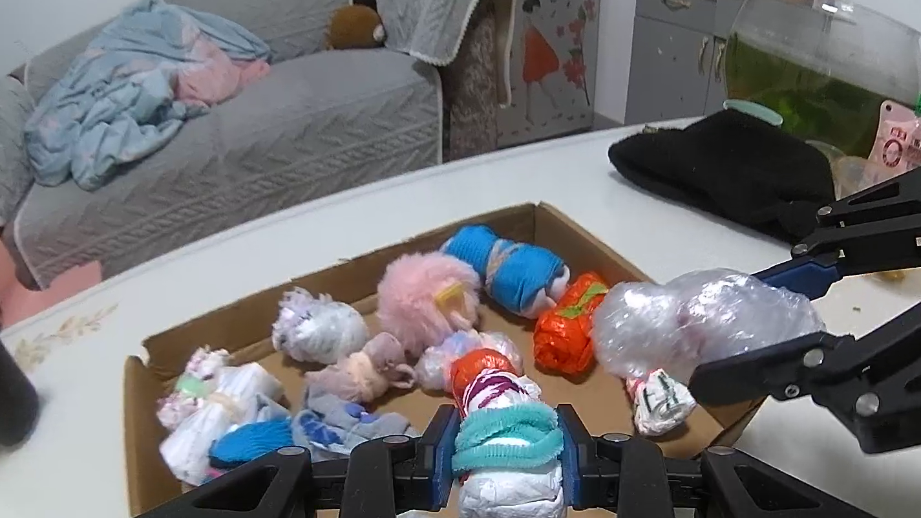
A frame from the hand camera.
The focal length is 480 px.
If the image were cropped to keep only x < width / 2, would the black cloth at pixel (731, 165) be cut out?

yes

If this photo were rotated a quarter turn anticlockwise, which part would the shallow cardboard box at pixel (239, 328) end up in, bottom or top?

bottom

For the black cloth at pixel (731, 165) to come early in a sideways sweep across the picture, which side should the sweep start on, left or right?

right

